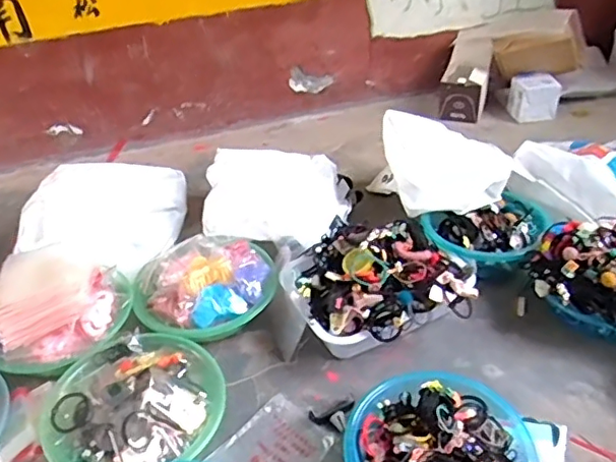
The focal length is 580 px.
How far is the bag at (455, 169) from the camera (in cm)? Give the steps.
Edges: (386, 163), (513, 163)
Actual size ≈ 24.9 cm
Apparent size = 513 - 386 = 127 px
Depth = focal length * actual size / apparent size = 580 * 24.9 / 127 = 113.7 cm
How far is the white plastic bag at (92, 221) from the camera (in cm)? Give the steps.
Edges: (19, 220), (184, 220)
Actual size ≈ 33.5 cm
Apparent size = 184 - 19 = 165 px
Depth = focal length * actual size / apparent size = 580 * 33.5 / 165 = 117.8 cm
